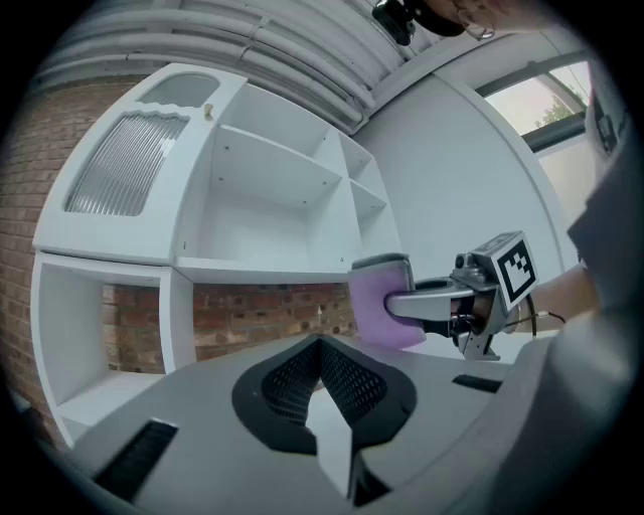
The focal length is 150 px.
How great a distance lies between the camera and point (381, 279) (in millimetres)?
190

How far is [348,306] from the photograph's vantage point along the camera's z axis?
2.644ft

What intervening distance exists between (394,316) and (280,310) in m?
0.48

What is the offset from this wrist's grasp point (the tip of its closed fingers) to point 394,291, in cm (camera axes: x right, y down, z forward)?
(8.6, -0.9, 7.4)

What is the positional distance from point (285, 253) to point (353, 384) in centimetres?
52.4

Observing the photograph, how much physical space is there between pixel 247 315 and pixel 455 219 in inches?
43.35

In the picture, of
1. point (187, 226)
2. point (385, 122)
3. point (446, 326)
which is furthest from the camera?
point (385, 122)

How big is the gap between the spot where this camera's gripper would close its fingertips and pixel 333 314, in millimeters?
662

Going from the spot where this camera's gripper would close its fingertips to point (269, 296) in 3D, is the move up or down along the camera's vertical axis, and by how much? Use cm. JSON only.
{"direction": "down", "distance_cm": 9.7}

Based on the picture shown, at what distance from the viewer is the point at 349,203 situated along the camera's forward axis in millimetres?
474

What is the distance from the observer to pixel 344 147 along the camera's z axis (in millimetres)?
661

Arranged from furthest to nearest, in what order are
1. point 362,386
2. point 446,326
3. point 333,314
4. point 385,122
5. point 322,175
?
point 385,122 → point 333,314 → point 322,175 → point 446,326 → point 362,386

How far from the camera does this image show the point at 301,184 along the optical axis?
1.637ft

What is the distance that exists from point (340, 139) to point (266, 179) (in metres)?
0.44

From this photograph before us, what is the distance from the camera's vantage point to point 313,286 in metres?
0.69

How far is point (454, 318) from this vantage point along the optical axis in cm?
13.9

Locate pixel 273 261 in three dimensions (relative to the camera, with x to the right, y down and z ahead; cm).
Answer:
(-17.5, 1.4, 52.4)

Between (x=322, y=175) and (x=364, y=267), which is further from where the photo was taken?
(x=322, y=175)

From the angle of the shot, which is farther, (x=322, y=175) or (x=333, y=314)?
(x=333, y=314)

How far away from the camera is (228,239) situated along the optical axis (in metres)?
0.44

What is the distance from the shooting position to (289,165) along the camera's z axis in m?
0.41

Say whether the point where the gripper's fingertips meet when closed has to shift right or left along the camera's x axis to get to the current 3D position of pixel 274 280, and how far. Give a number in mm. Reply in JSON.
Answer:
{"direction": "left", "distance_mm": 137}

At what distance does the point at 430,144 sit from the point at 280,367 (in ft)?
4.28

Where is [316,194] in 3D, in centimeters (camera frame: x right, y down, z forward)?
(-2.4, -24.2, 56.3)

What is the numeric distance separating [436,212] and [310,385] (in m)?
1.02

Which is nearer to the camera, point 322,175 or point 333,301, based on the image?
point 322,175

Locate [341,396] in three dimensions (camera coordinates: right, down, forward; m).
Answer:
(0.012, 0.085, 0.073)
